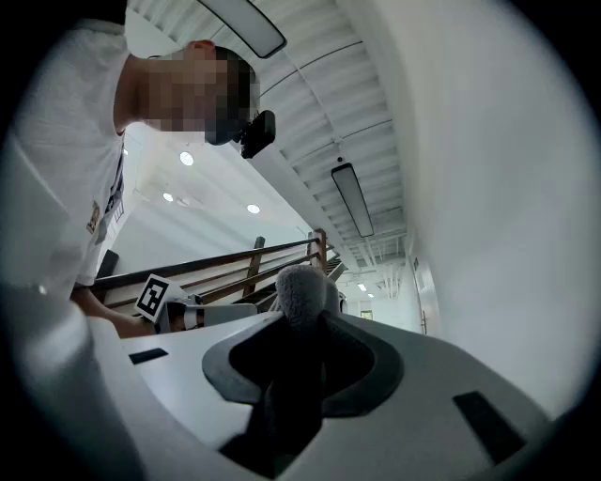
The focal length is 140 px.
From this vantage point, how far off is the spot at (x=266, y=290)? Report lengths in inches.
roughly 97.3 inches
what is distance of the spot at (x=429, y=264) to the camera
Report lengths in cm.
roughly 113.9 centimeters
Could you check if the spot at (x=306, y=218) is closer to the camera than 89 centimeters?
no
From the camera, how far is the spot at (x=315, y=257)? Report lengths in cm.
roughly 194.2 centimeters
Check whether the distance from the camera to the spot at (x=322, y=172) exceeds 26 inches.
yes
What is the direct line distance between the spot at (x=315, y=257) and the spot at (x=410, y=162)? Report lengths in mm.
roughly 1551 millimeters
